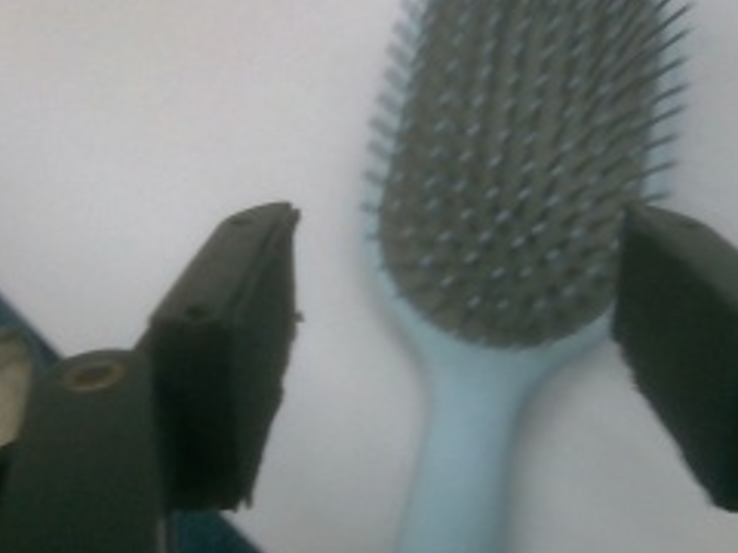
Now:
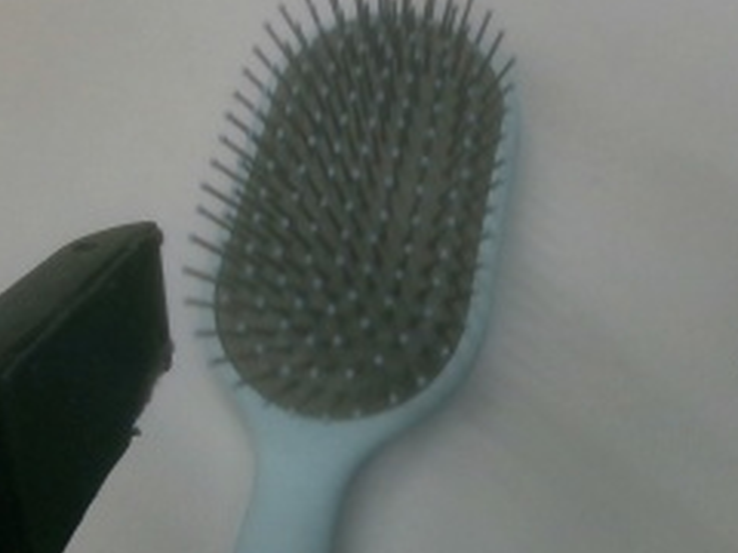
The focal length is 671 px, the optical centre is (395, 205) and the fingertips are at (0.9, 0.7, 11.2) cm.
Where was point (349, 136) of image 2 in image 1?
[521, 66]
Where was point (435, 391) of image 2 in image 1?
[598, 324]
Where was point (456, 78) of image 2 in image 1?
[626, 1]
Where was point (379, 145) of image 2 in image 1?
[550, 75]
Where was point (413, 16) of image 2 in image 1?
out of view
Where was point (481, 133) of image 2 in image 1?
[651, 59]
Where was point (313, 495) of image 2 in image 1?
[490, 420]
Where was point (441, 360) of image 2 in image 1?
[606, 298]
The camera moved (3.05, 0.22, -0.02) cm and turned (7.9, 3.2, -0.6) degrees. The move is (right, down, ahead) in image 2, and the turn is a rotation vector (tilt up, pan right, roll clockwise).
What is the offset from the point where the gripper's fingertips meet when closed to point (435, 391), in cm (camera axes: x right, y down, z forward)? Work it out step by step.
Match in image 1: (598, 324)
Lens distortion: small
Without the rotation = (598, 324) rotated by (-7.9, -3.2, 0.6) degrees = (562, 422)
Parallax in x = 562 - 435 = 127 px
Pixels from centre = 562 - 395 = 167 px
Depth = (focal length · move right - pixels from centre · move ahead) / parallax = (671 · 3.05 - 167 · (-0.02)) / 127 = (2046.55 - (-3.34)) / 127 = 2049.89 / 127 = 16.1 cm
Right of the camera = (x - centre x) · depth / focal length = (435 - 395) · 16.1 / 671 = 1.0 cm
Down from the camera = (y - centre y) · depth / focal length = (391 - 205) · 16.1 / 671 = 4.5 cm
From the fingertips = (right, down, depth) - fingertips = (1.0, 4.5, 16.1) - (0.9, 0.7, 11.2) = (0.1, 3.8, 4.9) cm
Would closing now pinch that exact spot? no
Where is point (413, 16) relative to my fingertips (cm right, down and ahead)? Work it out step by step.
Match in image 1: out of view, so can't triangulate
Depth by eye ≈ 19.9 cm
Right of the camera = (x - centre x) · depth / focal length = (413 - 395) · 19.9 / 671 = 0.5 cm
Down from the camera = (y - centre y) · depth / focal length = (16 - 205) · 19.9 / 671 = -5.6 cm
From the fingertips = (right, down, depth) - fingertips = (0.5, -5.6, 19.9) - (0.9, 0.7, 11.2) = (-0.4, -6.3, 8.7) cm
Would closing now pinch that exact spot? no
